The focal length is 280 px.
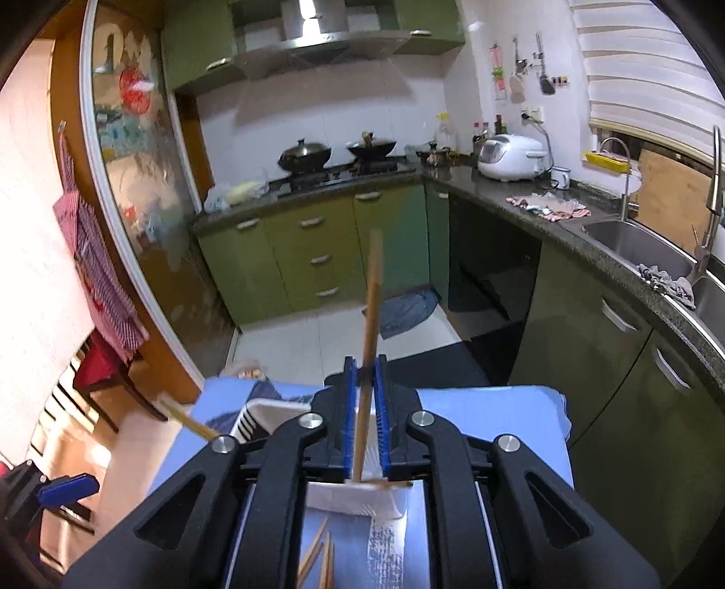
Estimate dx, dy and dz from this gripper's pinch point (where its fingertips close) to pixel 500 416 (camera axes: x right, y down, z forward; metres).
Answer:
(0.193, 0.126, 0.198)

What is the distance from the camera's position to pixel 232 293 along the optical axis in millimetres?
1561

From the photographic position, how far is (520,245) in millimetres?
745

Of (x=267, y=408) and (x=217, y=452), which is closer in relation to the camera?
(x=217, y=452)

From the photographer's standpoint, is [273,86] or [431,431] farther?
[273,86]

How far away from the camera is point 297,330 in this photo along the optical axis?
1724 mm

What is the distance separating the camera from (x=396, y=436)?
76mm

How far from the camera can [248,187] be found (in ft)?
4.839

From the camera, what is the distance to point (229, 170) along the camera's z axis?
64.05 inches

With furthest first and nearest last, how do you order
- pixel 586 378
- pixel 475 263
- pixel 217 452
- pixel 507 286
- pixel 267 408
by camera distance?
pixel 475 263 > pixel 507 286 > pixel 586 378 > pixel 267 408 > pixel 217 452

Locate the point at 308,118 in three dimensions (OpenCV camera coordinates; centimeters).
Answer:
(-34.1, -119.8, 155.0)

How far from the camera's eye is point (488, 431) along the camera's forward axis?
0.313 meters

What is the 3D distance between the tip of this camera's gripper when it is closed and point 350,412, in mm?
41

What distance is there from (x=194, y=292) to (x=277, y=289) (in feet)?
1.654

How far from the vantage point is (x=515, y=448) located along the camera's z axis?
6.1 cm

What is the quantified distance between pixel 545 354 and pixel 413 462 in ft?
2.858

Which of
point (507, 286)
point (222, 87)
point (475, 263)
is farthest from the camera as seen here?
point (222, 87)

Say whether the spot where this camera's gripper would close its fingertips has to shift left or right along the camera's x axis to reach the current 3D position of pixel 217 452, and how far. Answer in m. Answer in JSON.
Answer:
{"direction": "left", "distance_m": 0.041}

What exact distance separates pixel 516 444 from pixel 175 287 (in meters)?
1.373

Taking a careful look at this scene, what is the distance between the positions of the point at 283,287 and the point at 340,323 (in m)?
0.411

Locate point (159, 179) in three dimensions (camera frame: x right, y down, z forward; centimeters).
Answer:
(-98.3, -58.8, 101.3)

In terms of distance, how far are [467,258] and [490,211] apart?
0.334m

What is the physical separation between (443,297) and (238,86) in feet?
6.355

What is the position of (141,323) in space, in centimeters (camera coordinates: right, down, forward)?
(-96.0, 10.8, 94.3)

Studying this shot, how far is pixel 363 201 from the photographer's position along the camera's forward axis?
139.7cm

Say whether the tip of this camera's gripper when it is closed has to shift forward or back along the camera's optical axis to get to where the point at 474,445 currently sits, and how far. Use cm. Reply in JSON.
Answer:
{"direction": "back", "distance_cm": 5.8}

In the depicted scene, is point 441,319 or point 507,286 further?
point 441,319
